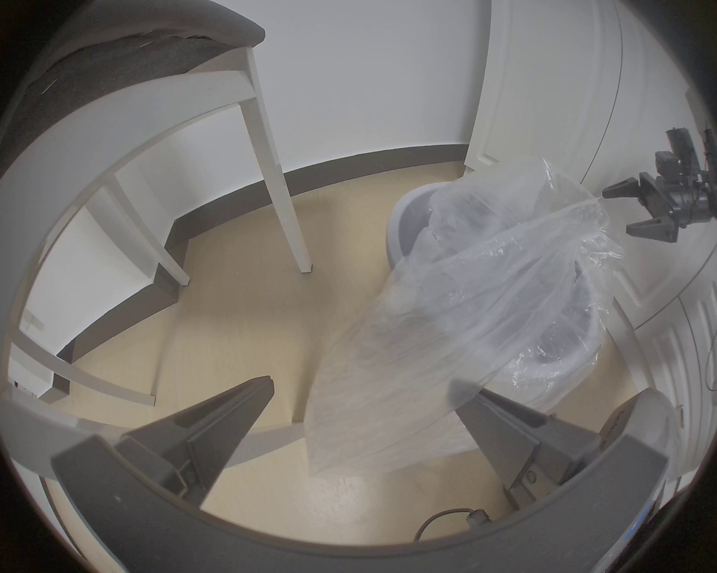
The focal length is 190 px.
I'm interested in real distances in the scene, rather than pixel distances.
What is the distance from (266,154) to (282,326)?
0.989 feet

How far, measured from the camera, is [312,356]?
33.4cm

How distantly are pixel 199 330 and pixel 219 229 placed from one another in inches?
14.82

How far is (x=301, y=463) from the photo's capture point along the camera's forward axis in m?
0.234

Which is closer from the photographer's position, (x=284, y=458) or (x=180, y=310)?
(x=284, y=458)

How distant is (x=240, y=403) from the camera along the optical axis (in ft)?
0.208

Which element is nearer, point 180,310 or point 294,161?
point 180,310

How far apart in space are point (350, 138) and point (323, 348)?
676 mm

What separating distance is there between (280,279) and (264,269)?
0.194 ft

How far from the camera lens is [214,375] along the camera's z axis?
1.008 ft

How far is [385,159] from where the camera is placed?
694 millimetres

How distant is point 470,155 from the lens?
56.3cm

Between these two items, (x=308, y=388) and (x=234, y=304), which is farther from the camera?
(x=234, y=304)

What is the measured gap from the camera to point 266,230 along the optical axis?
1.762 feet

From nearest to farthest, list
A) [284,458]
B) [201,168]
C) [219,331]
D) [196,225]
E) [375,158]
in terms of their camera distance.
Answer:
[284,458] → [219,331] → [201,168] → [196,225] → [375,158]

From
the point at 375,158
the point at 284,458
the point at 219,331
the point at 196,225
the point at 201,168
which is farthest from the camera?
the point at 375,158

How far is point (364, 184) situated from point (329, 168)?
0.140 m

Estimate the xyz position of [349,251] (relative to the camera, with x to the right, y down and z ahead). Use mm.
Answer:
(-23, -90, 476)

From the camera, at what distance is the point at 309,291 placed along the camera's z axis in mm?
412

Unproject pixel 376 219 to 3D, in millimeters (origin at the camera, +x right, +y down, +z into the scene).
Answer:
(53, -199, 545)

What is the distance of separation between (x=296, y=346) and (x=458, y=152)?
1108mm

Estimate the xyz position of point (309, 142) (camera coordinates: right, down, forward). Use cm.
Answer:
(-16.1, -47.5, 53.3)

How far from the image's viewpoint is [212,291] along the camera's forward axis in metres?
0.417
